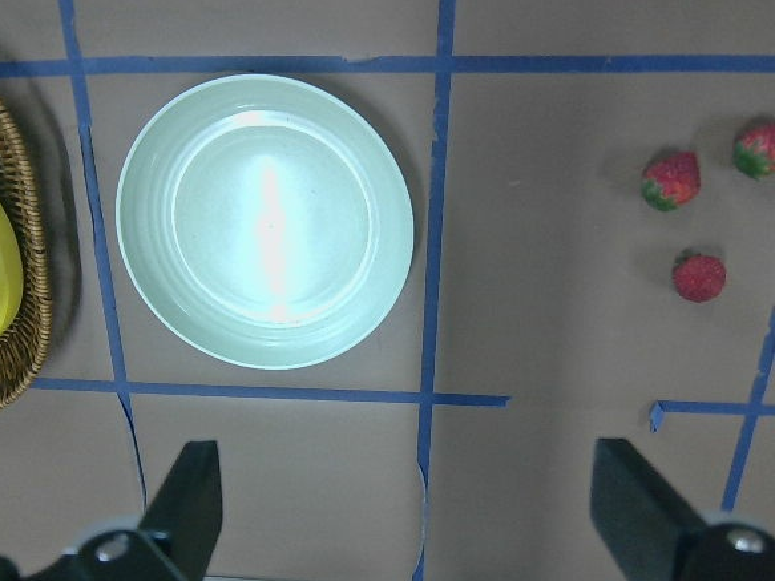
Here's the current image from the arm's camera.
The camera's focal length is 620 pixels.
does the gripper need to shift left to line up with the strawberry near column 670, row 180 No
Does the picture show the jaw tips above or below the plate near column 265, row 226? Below
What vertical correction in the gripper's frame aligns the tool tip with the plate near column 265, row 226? Up by 3.5 centimetres
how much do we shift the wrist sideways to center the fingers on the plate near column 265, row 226 Left by 8.2 centimetres
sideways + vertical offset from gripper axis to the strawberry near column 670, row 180 Right by 17.1 centimetres, up by 6.7 centimetres
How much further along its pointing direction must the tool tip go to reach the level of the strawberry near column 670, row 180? Around 23.9 centimetres
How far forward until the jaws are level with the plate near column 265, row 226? Around 27.6 centimetres
